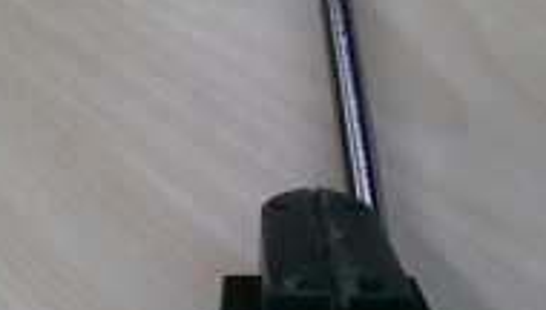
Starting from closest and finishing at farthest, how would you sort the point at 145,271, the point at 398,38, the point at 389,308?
1. the point at 389,308
2. the point at 145,271
3. the point at 398,38

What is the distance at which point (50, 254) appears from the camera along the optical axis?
123mm

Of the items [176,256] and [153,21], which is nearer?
[176,256]

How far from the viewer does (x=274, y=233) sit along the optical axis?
3.35 inches

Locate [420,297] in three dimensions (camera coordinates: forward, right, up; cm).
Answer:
(8.2, 1.9, -1.9)

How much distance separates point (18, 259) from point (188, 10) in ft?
0.22

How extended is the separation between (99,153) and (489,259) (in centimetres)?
8.2

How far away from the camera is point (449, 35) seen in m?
0.14

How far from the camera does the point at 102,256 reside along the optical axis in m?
0.12

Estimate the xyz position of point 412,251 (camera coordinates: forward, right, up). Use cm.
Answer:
(12.1, 2.7, -1.9)

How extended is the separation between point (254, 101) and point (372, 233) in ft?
0.19

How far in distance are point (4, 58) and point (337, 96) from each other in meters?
0.08

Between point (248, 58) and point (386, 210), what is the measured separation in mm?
46

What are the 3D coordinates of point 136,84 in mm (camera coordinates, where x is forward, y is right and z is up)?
(139, -30, 15)

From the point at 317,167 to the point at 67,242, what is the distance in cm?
5.3

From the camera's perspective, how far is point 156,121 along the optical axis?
0.442ft

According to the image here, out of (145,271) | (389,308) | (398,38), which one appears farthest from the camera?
(398,38)

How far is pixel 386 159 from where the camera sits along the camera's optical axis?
5.08 inches

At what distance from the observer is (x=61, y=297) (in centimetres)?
11.9

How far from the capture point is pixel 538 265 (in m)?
0.12

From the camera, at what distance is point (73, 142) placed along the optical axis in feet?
0.44

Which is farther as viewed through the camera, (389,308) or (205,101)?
(205,101)
